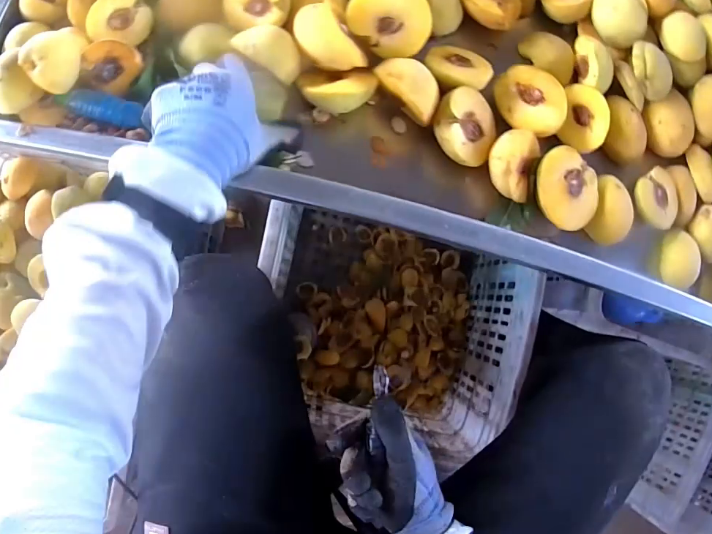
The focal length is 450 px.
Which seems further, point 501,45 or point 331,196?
point 501,45

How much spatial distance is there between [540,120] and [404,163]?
0.14 m

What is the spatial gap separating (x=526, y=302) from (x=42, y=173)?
2.227ft

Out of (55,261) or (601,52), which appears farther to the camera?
(601,52)

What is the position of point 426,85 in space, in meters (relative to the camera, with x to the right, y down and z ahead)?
(0.068, -0.150, 0.360)

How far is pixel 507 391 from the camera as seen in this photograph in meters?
0.53

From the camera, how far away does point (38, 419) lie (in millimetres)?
200

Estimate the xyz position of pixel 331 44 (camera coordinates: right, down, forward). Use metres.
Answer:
(-0.011, -0.183, 0.342)

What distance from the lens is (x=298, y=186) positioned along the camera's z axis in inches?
13.34

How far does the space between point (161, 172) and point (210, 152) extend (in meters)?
0.04

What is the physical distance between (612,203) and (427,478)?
0.30 m

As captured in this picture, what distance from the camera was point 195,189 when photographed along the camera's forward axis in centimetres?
26.0

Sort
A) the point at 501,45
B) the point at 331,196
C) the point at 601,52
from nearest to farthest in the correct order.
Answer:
the point at 331,196, the point at 601,52, the point at 501,45

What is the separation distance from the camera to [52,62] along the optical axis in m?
0.29

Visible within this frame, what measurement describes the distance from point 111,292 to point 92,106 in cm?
21.1

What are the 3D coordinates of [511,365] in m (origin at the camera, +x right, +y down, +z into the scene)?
(0.204, 0.121, 0.540)

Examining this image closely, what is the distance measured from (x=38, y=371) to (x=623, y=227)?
51.2 cm

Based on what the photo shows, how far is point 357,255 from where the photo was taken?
2.535 ft

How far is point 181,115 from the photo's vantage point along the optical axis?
283 mm

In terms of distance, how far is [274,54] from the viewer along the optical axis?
0.34 metres

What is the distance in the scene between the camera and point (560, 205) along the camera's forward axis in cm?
37.8

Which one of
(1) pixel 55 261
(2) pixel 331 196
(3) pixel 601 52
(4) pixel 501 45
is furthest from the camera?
(4) pixel 501 45

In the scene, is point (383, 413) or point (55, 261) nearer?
point (55, 261)
